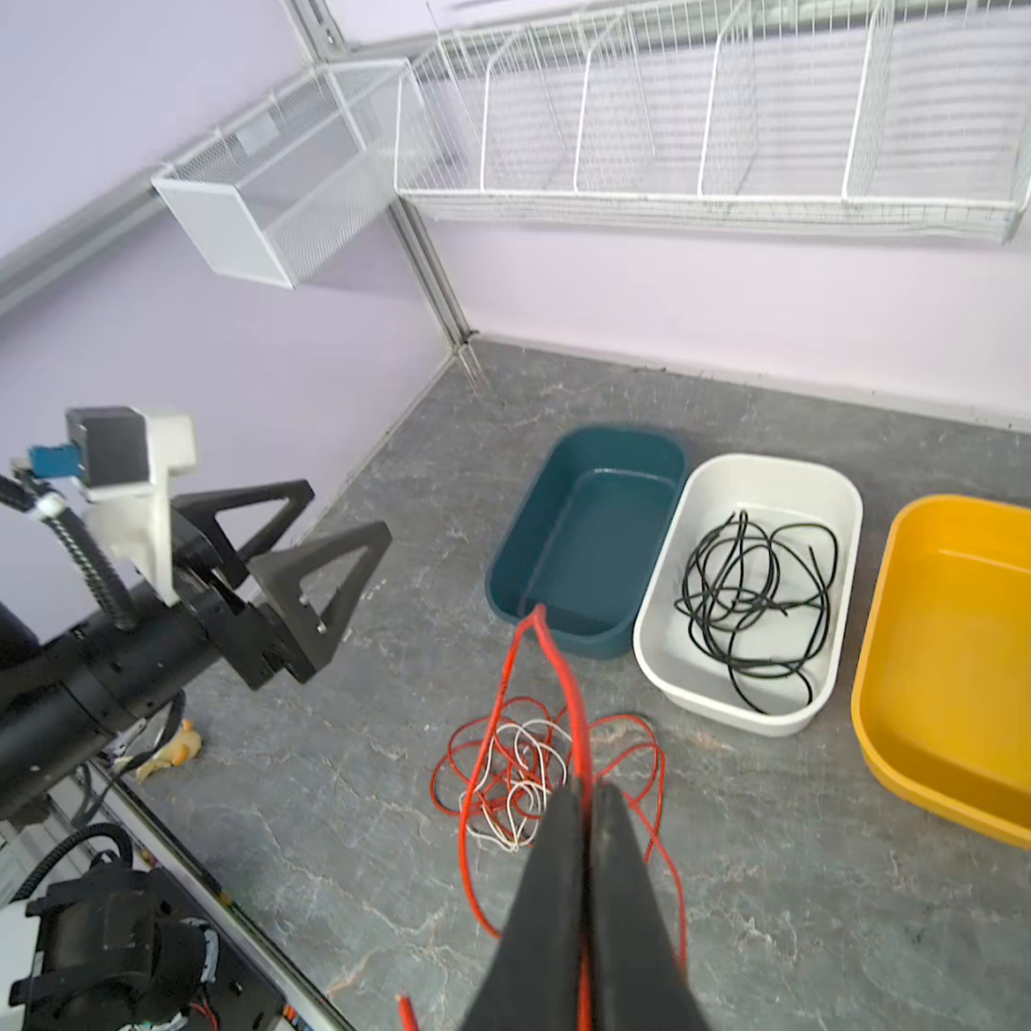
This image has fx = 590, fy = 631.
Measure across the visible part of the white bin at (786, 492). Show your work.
Actual span ~ 17.5 cm
Edges: (660, 556), (847, 619)
Apparent span = sqrt((847 - 660)**2 + (619 - 556)**2) = 197 px
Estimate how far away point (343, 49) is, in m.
0.732
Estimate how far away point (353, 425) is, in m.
0.906
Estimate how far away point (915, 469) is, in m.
0.621
